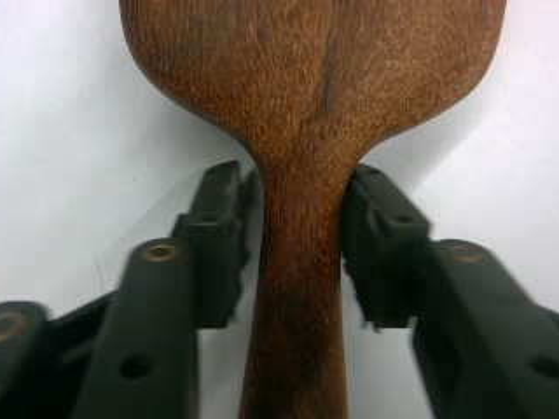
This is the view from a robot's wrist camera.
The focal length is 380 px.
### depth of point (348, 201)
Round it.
approximately 9 cm

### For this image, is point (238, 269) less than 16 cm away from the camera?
yes

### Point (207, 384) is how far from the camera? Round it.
approximately 11 cm

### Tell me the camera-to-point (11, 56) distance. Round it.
approximately 11 cm

